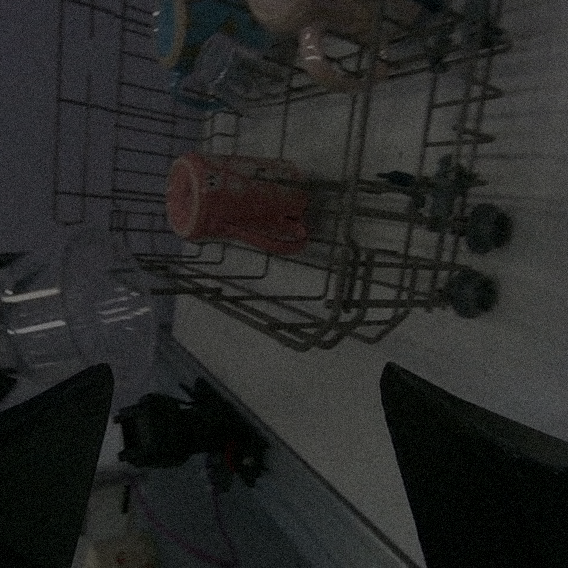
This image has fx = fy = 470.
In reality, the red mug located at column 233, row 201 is 78 millimetres wide.
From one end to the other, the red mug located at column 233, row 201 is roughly 143 millimetres.
